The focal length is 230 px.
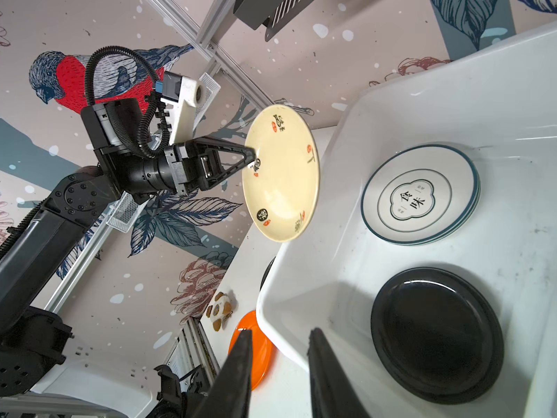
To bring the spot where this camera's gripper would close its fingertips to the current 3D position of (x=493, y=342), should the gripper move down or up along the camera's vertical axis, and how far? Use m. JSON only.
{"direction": "down", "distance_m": 0.087}

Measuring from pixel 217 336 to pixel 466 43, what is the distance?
803 millimetres

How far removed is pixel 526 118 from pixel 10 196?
3.301ft

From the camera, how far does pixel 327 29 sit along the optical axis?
0.48 m

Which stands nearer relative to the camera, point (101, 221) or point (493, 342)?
point (493, 342)

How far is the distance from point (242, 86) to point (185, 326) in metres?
0.78

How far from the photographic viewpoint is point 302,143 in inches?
9.93

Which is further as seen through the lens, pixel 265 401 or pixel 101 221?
pixel 101 221

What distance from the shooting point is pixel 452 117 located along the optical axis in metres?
0.37

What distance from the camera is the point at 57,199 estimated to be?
30.2 centimetres

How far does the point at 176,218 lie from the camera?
75.5 cm

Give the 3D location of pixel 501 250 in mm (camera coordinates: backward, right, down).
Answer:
(-300, 287, 50)

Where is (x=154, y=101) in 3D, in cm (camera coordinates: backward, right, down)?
(-31.0, -16.4, -13.3)

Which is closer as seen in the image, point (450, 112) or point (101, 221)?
point (450, 112)

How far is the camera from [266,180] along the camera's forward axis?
32.4 cm

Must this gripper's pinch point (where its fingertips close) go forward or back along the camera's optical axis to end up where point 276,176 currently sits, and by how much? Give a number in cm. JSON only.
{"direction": "forward", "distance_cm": 21.3}

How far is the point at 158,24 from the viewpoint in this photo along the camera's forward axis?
0.65 meters

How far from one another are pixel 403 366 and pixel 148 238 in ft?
2.32

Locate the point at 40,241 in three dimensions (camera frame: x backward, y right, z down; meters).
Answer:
(-0.307, -0.309, 0.040)

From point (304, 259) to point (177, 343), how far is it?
64.3 centimetres

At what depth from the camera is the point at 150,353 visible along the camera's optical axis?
781mm

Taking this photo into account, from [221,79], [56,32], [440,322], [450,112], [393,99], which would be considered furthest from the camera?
[221,79]

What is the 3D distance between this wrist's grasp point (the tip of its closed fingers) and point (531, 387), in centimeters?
17.9

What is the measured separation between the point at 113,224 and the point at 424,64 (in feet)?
2.58

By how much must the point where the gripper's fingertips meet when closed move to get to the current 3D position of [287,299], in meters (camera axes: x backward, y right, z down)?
(-0.296, 0.015, 0.090)

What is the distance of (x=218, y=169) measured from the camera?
0.35m

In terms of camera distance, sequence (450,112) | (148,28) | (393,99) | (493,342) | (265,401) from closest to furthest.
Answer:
(493,342)
(450,112)
(393,99)
(265,401)
(148,28)
